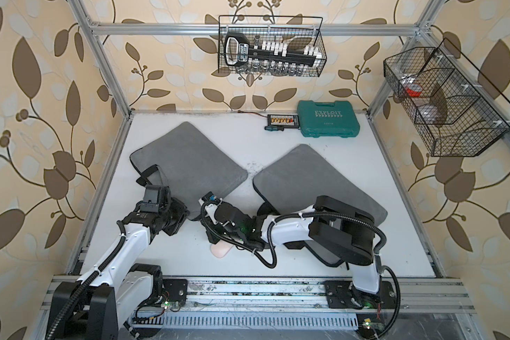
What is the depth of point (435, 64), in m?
0.839
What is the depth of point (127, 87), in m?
1.164
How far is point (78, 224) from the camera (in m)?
0.923
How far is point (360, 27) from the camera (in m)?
0.930
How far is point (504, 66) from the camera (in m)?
0.643
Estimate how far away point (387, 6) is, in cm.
88.4
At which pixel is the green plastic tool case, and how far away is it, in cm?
(338, 119), 114.3 cm
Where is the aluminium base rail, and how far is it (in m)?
(222, 296), 0.762 m
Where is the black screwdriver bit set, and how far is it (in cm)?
(275, 122), 117.3 cm
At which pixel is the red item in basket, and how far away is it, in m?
(413, 90), 0.823 m
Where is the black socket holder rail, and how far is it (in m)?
(237, 52), 0.868 m
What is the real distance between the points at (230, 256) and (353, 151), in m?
0.668
